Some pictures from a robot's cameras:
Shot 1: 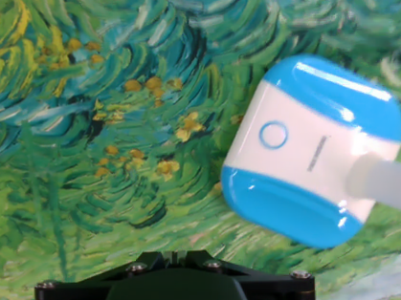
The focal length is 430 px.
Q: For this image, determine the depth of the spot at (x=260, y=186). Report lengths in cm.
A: about 41.9 cm
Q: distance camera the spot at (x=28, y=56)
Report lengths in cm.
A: about 40.0 cm
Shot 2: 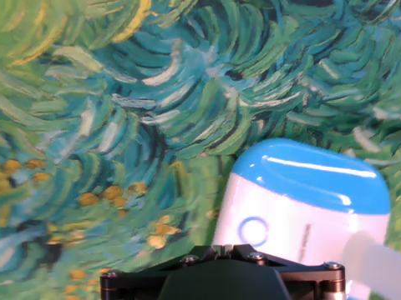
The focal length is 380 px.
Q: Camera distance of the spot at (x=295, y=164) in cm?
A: about 32.7 cm
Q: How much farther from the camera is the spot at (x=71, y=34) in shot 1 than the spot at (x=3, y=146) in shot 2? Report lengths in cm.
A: 8.1 cm
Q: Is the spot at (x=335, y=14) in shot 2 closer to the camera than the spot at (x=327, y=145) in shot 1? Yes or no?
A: yes
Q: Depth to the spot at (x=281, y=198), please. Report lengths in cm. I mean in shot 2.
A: about 32.1 cm
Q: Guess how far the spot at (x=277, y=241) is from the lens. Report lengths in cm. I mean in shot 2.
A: about 32.1 cm
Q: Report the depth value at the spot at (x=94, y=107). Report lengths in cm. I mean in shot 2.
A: about 33.0 cm
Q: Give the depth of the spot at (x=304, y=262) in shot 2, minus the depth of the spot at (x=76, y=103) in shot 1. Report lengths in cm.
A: -8.7 cm
